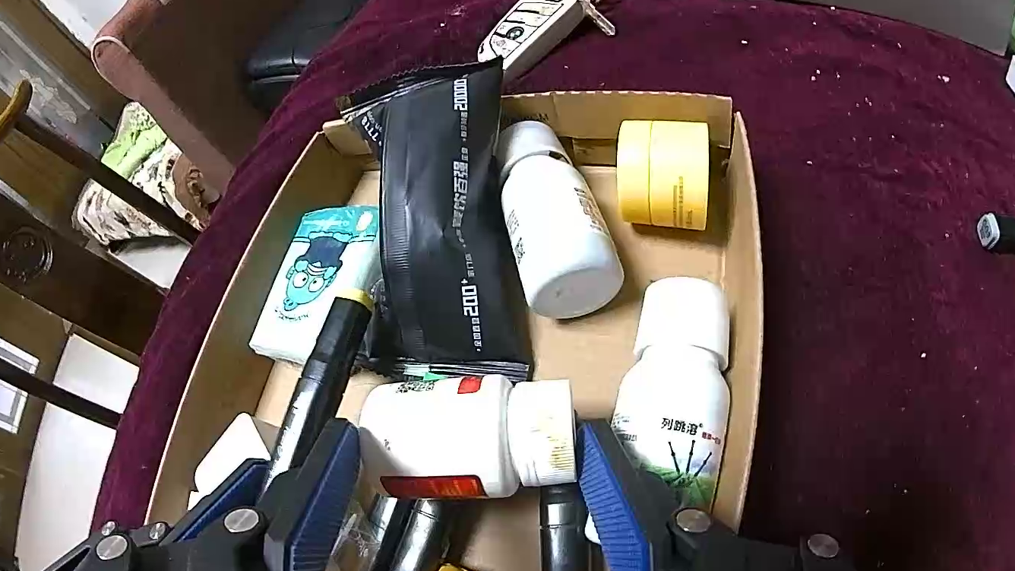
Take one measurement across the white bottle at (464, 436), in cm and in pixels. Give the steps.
Actual span ≈ 3.3 cm
Opposite edges: (464, 376), (466, 498)
Span in pixels = sqrt((466 - 464)^2 + (498 - 376)^2) = 122 px
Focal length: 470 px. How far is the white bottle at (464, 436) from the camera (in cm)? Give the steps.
Depth = focal length * actual span / span in pixels = 470 * 3.3 / 122 = 12.7 cm
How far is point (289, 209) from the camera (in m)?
0.218
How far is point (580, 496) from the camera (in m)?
0.121
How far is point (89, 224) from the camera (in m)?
1.757
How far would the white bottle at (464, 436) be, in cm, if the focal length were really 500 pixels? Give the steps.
Depth = focal length * actual span / span in pixels = 500 * 3.3 / 122 = 13.5 cm
